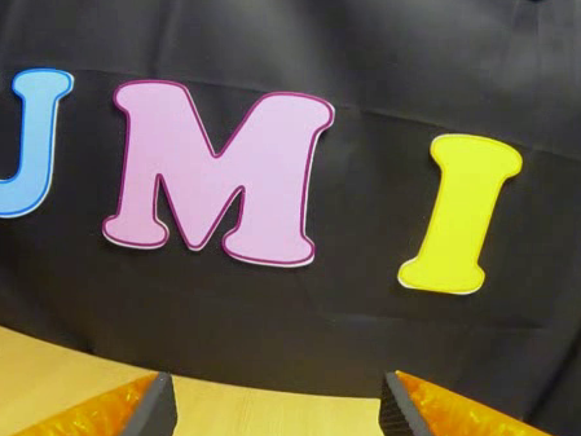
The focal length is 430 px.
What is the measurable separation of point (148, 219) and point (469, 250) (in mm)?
542

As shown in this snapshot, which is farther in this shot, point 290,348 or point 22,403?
point 290,348

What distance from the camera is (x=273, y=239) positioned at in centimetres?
66.3

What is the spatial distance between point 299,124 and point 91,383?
0.62 metres

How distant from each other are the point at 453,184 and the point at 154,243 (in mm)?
505

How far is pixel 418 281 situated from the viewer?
2.225 feet

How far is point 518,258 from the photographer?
67.4 cm

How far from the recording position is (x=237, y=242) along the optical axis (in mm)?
662

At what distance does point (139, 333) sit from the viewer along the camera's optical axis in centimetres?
70.8

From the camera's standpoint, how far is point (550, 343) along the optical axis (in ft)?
2.30

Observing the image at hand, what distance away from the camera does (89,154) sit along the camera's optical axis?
61.6 centimetres

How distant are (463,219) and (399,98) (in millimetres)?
251

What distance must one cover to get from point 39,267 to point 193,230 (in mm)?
319

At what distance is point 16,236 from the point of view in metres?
0.65

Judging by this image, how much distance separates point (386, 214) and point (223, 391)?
47.6 centimetres

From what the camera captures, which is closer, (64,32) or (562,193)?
(64,32)

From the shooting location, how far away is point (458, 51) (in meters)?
0.62

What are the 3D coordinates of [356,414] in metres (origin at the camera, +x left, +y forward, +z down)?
(-0.126, 0.681, 0.411)

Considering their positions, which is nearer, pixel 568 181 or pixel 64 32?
pixel 64 32

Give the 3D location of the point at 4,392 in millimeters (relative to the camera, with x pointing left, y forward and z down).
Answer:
(478, 525, 350)

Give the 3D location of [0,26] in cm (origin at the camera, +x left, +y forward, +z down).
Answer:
(52.7, 54.4, -39.3)
